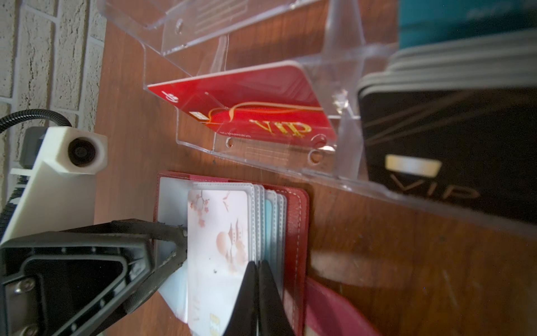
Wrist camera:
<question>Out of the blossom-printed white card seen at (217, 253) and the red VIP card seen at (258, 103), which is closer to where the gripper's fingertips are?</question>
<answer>the blossom-printed white card</answer>
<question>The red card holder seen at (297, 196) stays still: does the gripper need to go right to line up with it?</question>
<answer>yes</answer>
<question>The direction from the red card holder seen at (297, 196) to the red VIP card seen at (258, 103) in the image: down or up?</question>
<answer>up</answer>
